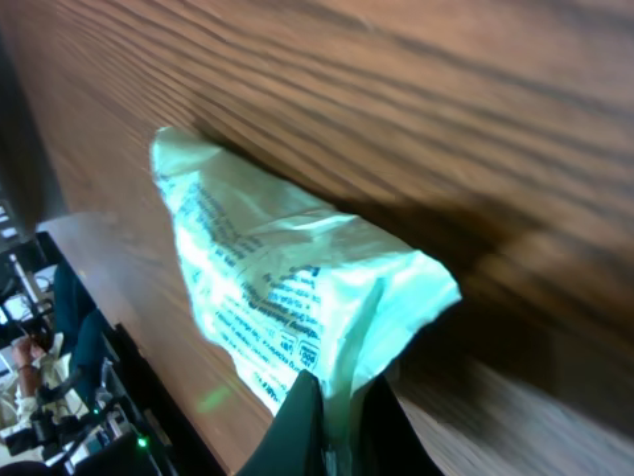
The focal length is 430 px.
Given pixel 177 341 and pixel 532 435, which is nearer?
pixel 532 435

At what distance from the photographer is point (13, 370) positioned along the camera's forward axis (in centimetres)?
191.8

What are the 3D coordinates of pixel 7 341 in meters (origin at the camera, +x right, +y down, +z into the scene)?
(-1.357, 0.456, 1.981)

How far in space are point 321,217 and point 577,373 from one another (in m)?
0.065

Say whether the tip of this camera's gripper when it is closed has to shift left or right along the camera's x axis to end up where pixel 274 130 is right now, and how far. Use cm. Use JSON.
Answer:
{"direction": "left", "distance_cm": 1.9}

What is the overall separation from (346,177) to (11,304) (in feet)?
8.421

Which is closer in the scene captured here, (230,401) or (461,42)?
(461,42)

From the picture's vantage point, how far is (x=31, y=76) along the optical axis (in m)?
0.352

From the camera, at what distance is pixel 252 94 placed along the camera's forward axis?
0.122m

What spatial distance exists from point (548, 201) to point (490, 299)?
0.024 m

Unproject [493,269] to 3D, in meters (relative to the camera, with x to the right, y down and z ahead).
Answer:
(0.034, 0.006, 0.080)

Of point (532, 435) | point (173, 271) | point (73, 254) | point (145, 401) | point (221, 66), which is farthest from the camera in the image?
point (73, 254)

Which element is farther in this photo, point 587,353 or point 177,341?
point 177,341

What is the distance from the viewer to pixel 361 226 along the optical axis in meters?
0.100

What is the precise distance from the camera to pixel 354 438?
0.081m

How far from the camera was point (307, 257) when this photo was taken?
0.323 feet

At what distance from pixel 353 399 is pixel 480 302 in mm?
32

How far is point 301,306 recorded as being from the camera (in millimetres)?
94

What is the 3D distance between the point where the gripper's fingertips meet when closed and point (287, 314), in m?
0.022

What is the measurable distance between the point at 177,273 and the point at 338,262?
0.561ft

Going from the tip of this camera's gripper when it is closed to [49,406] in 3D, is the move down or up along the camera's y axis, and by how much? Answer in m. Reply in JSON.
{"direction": "down", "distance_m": 0.592}

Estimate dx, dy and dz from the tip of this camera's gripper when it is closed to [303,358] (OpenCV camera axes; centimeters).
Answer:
(-1.0, -0.8, 0.0)

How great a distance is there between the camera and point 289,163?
0.394ft

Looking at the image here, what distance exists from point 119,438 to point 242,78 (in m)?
0.369

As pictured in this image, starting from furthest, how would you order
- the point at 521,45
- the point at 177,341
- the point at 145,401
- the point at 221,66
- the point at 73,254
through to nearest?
1. the point at 73,254
2. the point at 145,401
3. the point at 177,341
4. the point at 221,66
5. the point at 521,45

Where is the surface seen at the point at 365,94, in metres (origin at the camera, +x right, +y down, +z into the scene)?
(0.010, -0.030, 0.090)

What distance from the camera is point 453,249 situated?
0.086m
